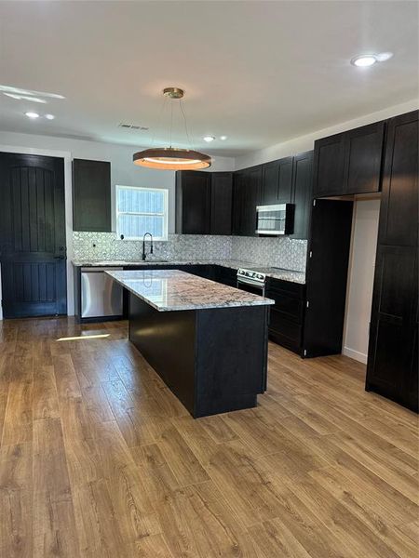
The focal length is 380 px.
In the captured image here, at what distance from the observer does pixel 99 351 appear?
4.45 m

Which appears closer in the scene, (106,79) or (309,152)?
(106,79)

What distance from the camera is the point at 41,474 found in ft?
7.34

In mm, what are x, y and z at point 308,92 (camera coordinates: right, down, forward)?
(925, -1741, 3500)

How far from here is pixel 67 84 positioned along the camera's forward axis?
11.2 ft

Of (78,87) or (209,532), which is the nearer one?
(209,532)

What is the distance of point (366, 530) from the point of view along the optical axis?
6.21 feet

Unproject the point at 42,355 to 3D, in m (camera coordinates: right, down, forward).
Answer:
(-1.89, 0.87, 4.24)

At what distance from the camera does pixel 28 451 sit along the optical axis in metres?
2.46

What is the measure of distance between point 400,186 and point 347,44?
1211 millimetres

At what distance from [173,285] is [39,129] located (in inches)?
133

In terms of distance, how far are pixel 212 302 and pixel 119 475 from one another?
1.27 meters

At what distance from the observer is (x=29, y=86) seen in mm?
3498

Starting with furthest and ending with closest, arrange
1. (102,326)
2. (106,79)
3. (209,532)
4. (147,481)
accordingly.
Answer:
(102,326), (106,79), (147,481), (209,532)

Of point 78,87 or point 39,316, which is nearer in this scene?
point 78,87

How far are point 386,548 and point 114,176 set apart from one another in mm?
5819

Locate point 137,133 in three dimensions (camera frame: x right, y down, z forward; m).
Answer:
(-1.00, -2.03, 5.23)

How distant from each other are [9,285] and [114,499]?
181 inches

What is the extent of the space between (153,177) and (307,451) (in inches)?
202

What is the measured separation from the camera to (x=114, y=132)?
5207 millimetres

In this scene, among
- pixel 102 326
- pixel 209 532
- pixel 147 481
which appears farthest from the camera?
pixel 102 326

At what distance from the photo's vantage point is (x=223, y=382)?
2.99 meters

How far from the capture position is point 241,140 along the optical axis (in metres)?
5.55
